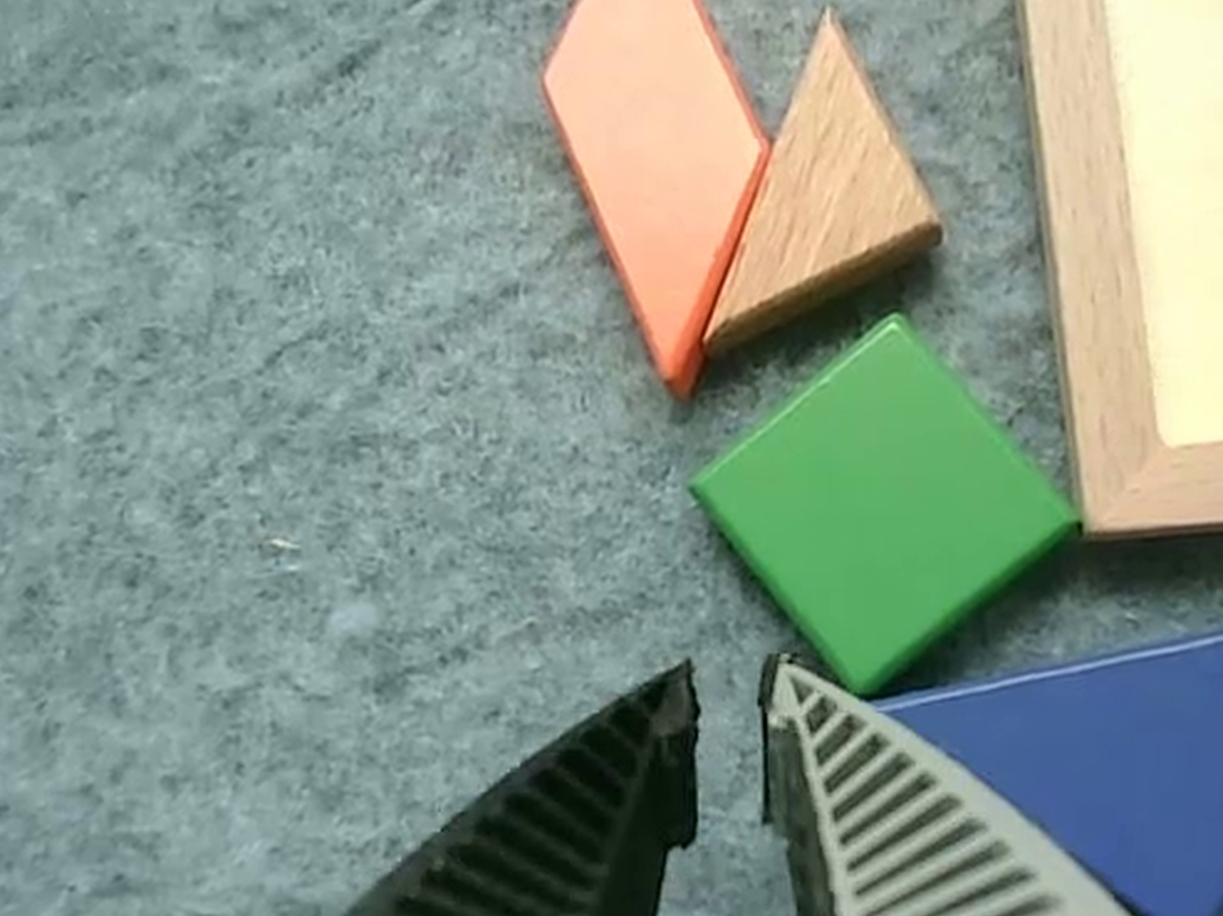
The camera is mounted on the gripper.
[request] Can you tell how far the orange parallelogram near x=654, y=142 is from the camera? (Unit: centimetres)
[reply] Estimated at 15.1 cm.
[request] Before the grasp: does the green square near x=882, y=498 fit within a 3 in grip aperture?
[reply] Yes.
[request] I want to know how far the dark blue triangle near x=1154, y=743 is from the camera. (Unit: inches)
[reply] I'd estimate 5.1 in.
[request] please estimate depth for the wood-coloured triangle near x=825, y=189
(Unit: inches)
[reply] 5.7 in or so.
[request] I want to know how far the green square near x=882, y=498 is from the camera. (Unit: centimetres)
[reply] The green square near x=882, y=498 sits about 13.9 cm away.
